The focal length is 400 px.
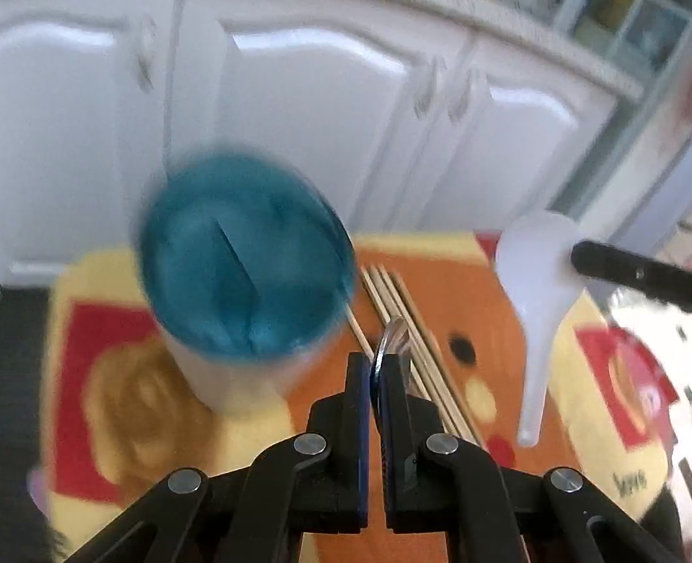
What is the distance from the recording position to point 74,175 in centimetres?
55.2

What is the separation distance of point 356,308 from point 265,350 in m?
0.19

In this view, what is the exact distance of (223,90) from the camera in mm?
526

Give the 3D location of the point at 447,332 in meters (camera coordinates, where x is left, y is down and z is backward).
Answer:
(-0.097, 0.049, -0.375)

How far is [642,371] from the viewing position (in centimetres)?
71.2

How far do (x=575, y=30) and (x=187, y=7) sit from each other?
988mm

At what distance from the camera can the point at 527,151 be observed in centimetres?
76.4

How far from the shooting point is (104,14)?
37.1 cm

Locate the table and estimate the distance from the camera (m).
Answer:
(604, 367), 0.399 m

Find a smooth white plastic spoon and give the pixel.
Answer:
[536,275]

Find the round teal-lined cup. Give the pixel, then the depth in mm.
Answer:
[246,279], 253 mm

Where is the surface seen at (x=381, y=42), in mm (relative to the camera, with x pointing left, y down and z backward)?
(-48, -355, -520)

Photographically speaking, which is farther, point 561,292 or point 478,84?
point 478,84

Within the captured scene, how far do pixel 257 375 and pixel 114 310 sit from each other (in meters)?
0.18

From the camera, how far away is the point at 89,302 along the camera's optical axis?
288mm

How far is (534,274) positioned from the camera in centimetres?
18.8

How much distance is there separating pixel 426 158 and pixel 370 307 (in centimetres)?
46.0

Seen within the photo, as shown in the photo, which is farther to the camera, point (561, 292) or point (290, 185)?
point (290, 185)

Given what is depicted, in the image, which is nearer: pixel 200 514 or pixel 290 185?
pixel 200 514

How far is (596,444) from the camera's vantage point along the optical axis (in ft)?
1.07
